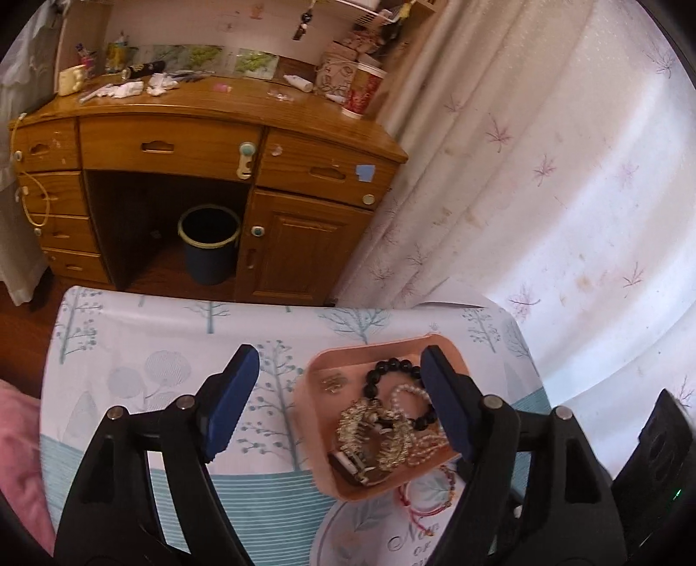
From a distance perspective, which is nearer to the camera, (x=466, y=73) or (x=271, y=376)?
(x=271, y=376)

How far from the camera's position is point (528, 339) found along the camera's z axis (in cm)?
41.2

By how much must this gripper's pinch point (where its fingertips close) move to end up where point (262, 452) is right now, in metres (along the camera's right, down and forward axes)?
(-0.066, 0.115, 0.051)

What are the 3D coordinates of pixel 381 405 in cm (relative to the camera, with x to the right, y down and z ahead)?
(3.9, 12.8, 23.5)

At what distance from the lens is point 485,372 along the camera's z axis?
331 millimetres

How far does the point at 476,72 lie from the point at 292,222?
618 millimetres

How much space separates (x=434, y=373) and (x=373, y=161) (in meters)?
0.61

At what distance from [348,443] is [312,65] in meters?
1.17

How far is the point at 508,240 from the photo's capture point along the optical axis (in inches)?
16.92

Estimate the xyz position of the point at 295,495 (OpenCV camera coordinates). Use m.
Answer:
(-0.038, 0.184, 0.164)

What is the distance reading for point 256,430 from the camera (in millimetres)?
193

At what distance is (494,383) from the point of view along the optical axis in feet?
1.06

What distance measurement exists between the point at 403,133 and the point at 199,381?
2.441 ft

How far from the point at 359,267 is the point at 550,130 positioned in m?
0.67

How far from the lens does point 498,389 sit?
0.32 metres

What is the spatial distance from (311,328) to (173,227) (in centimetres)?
112.2

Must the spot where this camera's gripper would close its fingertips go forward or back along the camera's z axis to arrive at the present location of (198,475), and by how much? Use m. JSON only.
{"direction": "back", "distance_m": 0.086}

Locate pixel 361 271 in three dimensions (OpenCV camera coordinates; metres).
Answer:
(0.065, -0.009, 0.841)

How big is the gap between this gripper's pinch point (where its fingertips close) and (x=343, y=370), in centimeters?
14.6

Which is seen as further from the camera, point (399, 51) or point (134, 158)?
point (399, 51)

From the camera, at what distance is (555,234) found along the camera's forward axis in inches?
14.64

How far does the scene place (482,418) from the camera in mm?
65

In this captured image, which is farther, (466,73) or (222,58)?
(222,58)

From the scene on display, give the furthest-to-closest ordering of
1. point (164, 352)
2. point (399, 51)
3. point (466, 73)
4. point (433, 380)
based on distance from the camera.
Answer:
point (399, 51) → point (466, 73) → point (164, 352) → point (433, 380)

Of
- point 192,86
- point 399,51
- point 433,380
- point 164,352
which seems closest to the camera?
point 433,380

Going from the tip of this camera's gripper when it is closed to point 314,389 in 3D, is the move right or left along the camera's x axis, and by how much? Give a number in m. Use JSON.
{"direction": "left", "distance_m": 0.025}

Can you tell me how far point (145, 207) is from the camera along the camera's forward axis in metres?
0.93
